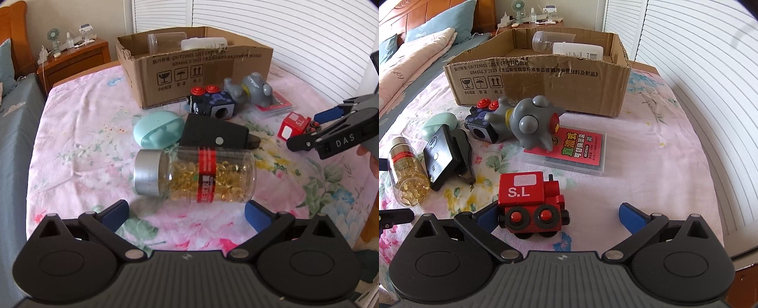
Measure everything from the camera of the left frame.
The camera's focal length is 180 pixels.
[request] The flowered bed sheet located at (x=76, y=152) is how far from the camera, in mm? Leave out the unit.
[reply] 186
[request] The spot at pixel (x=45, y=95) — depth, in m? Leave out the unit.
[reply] 0.76
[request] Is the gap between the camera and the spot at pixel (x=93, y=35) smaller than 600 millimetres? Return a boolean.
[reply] false
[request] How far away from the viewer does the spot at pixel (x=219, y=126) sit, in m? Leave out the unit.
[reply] 0.18
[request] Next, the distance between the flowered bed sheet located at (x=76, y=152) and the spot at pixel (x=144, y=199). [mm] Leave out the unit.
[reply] 111
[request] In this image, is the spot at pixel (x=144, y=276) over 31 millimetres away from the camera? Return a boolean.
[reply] true
